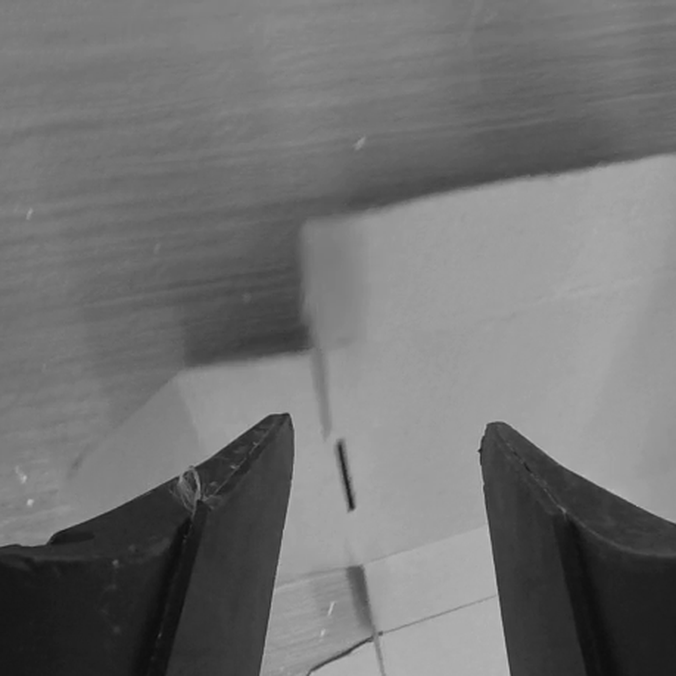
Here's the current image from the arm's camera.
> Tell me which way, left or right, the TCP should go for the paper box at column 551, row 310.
right
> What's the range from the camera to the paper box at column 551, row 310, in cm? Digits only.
27.1
